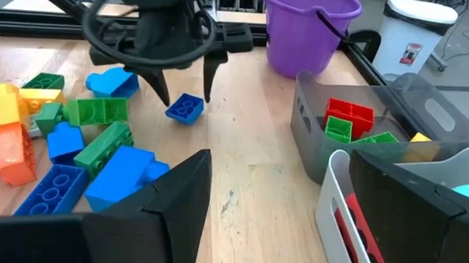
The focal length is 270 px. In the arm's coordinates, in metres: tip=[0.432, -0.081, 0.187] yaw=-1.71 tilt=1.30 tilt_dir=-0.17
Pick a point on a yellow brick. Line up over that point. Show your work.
Yellow brick: pixel (35, 96)
Where the gripper would land: below the picture
Error right in the picture ~ -0.267 m
Error up in the picture ~ 0.201 m
Picture right, in the arm's axes = (cos(yaw), sin(yaw)) = (cos(-1.71), sin(-1.71)) = (-0.139, -0.990)
Picture up, in the arm's axes = (-sin(yaw), cos(yaw)) = (0.990, -0.139)
Move = error right * picture right + error up * picture up = -0.267 * (-0.139, -0.990) + 0.201 * (0.990, -0.139) = (0.236, 0.236) m
New position = tip + move = (0.432, -0.081) + (0.236, 0.236) = (0.668, 0.155) m
Length of the move = sqrt(0.236**2 + 0.236**2) = 0.334 m
Already lined up (within 0.02 m)? 0.334 >= 0.02, so no
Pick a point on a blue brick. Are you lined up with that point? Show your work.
Blue brick: pixel (132, 169)
Where the gripper would land: below the picture
Error right in the picture ~ -0.119 m
Error up in the picture ~ 0.108 m
Picture right, in the arm's axes = (cos(yaw), sin(yaw)) = (cos(-1.71), sin(-1.71)) = (-0.139, -0.990)
Picture up, in the arm's axes = (-sin(yaw), cos(yaw)) = (0.990, -0.139)
Move = error right * picture right + error up * picture up = -0.119 * (-0.139, -0.990) + 0.108 * (0.990, -0.139) = (0.123, 0.103) m
New position = tip + move = (0.432, -0.081) + (0.123, 0.103) = (0.555, 0.022) m
Length of the move = sqrt(0.123**2 + 0.103**2) = 0.160 m
Lined up (within 0.02 m)? 0.160 >= 0.02, so no
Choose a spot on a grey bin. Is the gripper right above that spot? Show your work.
Grey bin: pixel (412, 108)
Where the gripper would land: below the picture
Error right in the picture ~ 0.233 m
Error up in the picture ~ 0.250 m
Picture right, in the arm's axes = (cos(yaw), sin(yaw)) = (cos(-1.71), sin(-1.71)) = (-0.139, -0.990)
Picture up, in the arm's axes = (-sin(yaw), cos(yaw)) = (0.990, -0.139)
Move = error right * picture right + error up * picture up = 0.233 * (-0.139, -0.990) + 0.250 * (0.990, -0.139) = (0.215, -0.265) m
New position = tip + move = (0.432, -0.081) + (0.215, -0.265) = (0.647, -0.346) m
Length of the move = sqrt(0.215**2 + (-0.265)**2) = 0.341 m
Lined up (within 0.02 m)? 0.341 >= 0.02, so no
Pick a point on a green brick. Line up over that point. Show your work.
Green brick: pixel (93, 158)
Where the gripper would land: below the picture
Error right in the picture ~ -0.163 m
Error up in the picture ~ 0.119 m
Picture right, in the arm's axes = (cos(yaw), sin(yaw)) = (cos(-1.71), sin(-1.71)) = (-0.139, -0.990)
Picture up, in the arm's axes = (-sin(yaw), cos(yaw)) = (0.990, -0.139)
Move = error right * picture right + error up * picture up = -0.163 * (-0.139, -0.990) + 0.119 * (0.990, -0.139) = (0.140, 0.145) m
New position = tip + move = (0.432, -0.081) + (0.140, 0.145) = (0.572, 0.064) m
Length of the move = sqrt(0.140**2 + 0.145**2) = 0.202 m
Already lined up (within 0.02 m)? 0.202 >= 0.02, so no
